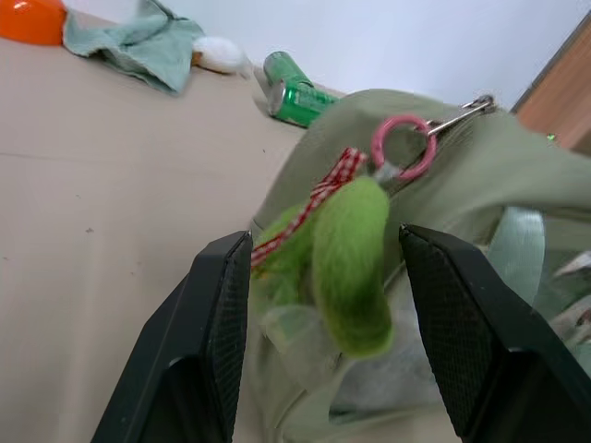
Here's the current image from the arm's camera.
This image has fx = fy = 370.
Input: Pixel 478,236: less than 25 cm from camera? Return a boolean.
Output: True
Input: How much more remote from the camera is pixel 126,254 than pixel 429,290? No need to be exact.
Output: 14 cm.
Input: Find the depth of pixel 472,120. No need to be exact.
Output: 12 cm.
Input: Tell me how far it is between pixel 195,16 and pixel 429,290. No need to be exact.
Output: 64 cm.
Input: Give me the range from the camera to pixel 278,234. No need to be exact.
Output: 12 cm.
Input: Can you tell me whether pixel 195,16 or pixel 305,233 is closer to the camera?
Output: Pixel 305,233.
